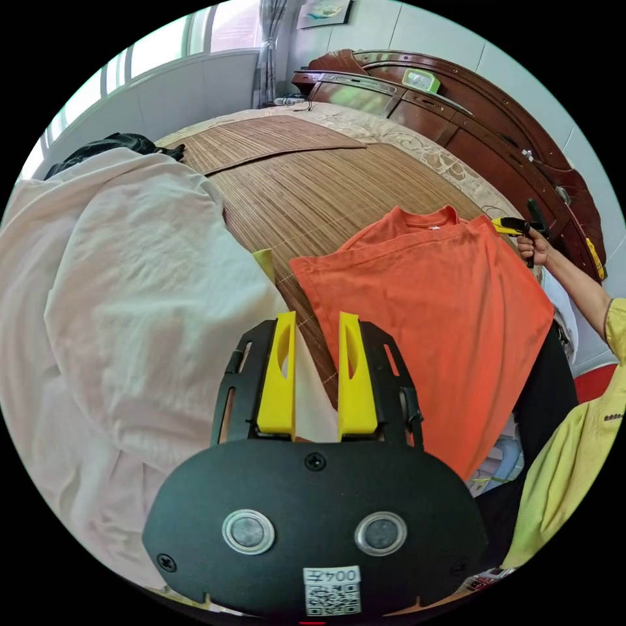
Determine the additional camera distance of pixel x=410, y=190 over pixel x=267, y=222. Report lengths in centimeters.
=> 11.3
When you look at this photo, can you tell me which of the two, pixel x=223, y=194 or pixel x=209, y=336, is positioned farther away from the camera that took it?
=> pixel x=223, y=194
From pixel x=168, y=357, how far is pixel x=209, y=336, in centimeters?
=> 3.5
I need to know which of pixel x=168, y=357 and pixel x=218, y=211 is farther from the camera.
=> pixel x=218, y=211
Checking: how far is pixel x=218, y=211 from pixel x=397, y=274, in centimeters?
=> 28.7
Measure how far pixel x=267, y=222 and pixel x=410, y=190 are from each other. Report lengths in centimeters.
=> 39.7
How far is pixel x=397, y=274 from where the picture was taken, in centimeters?
=> 24.1
